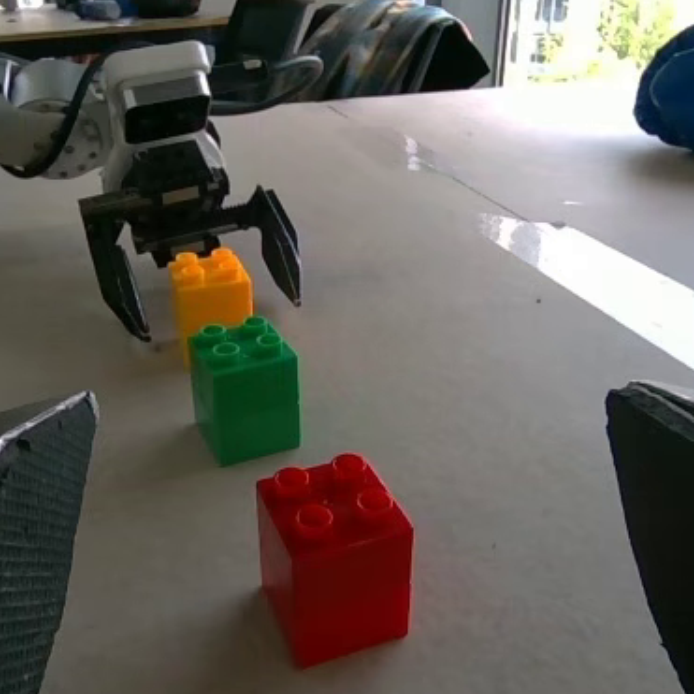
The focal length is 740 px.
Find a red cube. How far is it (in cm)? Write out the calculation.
Position in the image: (335, 550)
Edges: (308, 466), (366, 648)
Span in the image = √((366 - 308)² + (648 - 466)²) = 191 px
Real span ≈ 4.8 cm
Depth = focal length × real span / span in the image = 740 × 4.8 / 191 = 18.6 cm
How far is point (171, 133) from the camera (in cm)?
35.0
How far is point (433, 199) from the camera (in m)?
0.502
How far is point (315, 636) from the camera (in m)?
0.179
